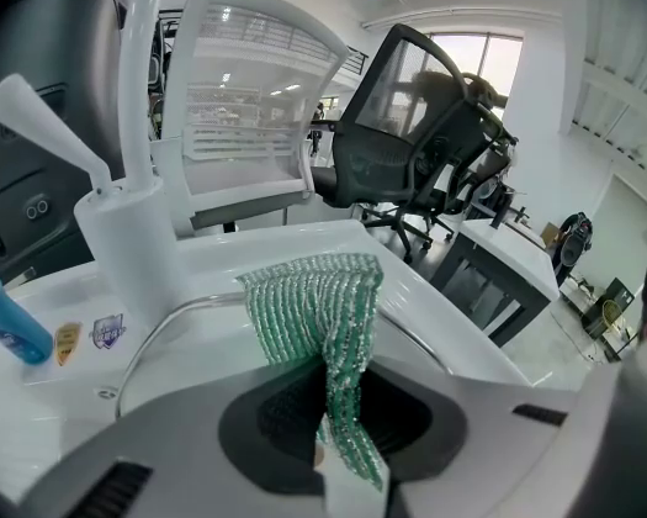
How much is the distance from the cloth located at <317, 308> to the spot at pixel <461, 114>?
roughly 1091 mm
Is the spot at pixel <265, 322> nearer the camera than the spot at pixel <303, 188>, or is it the reverse?
the spot at pixel <265, 322>
Checking: how far is the cloth located at <317, 308> from my camera right now?
roughly 90 mm
The spot at pixel <264, 199> is how far from the spot at pixel <449, 121>?
roughly 883 mm
How far into the scene is the spot at pixel <449, 121>, counting from the camera?
roughly 640 mm
